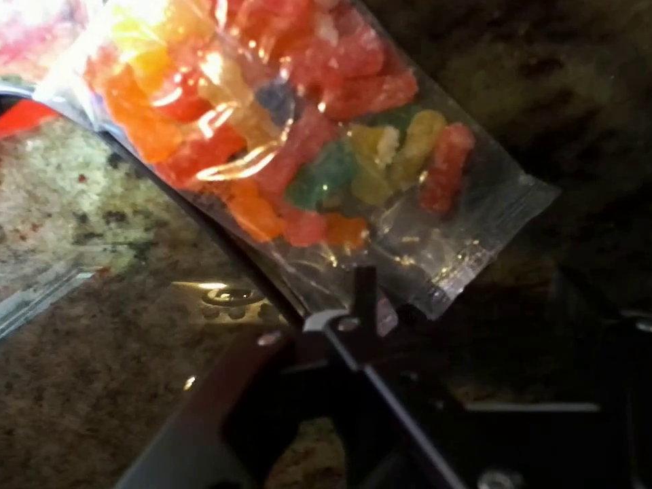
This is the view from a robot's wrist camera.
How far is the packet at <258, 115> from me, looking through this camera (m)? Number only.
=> 0.149
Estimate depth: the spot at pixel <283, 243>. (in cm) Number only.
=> 16.8
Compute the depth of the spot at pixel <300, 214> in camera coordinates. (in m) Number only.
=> 0.163
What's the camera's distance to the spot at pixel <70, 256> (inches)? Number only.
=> 7.9
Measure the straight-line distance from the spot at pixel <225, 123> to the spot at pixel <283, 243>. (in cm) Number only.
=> 4.2
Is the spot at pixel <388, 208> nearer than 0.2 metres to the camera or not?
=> yes
